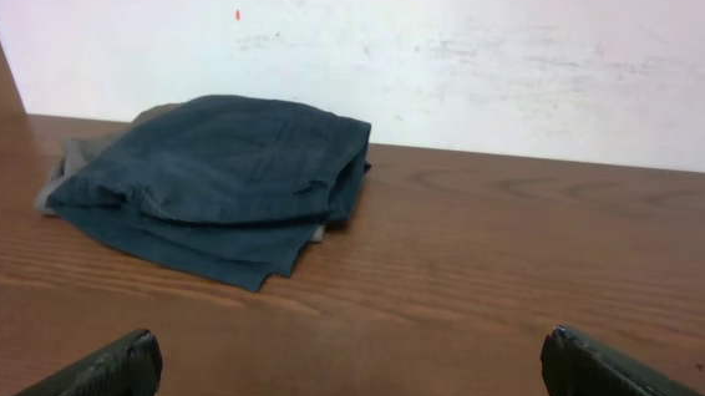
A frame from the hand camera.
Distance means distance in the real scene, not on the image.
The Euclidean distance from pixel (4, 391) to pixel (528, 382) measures 34.1cm.
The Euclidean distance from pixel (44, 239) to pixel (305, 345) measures 27.7cm.
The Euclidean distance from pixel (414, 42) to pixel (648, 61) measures 30.9cm.
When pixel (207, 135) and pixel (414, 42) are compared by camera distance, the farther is pixel (414, 42).
